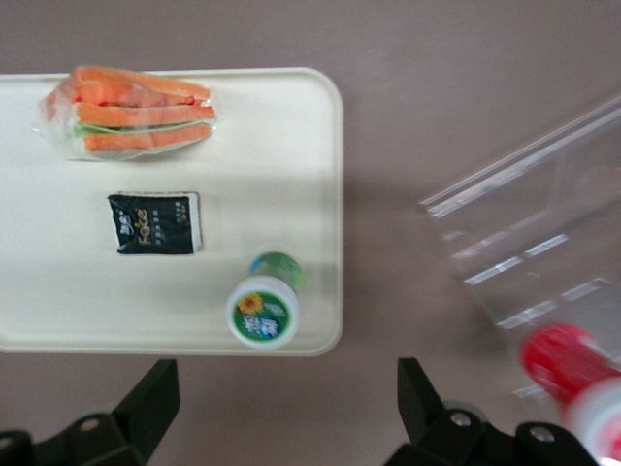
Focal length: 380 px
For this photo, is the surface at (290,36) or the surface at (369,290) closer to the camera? surface at (290,36)
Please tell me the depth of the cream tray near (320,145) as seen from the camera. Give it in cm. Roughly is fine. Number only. 33
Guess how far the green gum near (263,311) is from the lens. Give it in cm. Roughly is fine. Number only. 28
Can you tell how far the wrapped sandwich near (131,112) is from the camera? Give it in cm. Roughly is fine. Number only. 25
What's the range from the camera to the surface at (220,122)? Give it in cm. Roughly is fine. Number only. 33
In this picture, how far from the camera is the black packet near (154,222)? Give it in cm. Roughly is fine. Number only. 32
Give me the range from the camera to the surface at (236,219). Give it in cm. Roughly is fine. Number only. 35
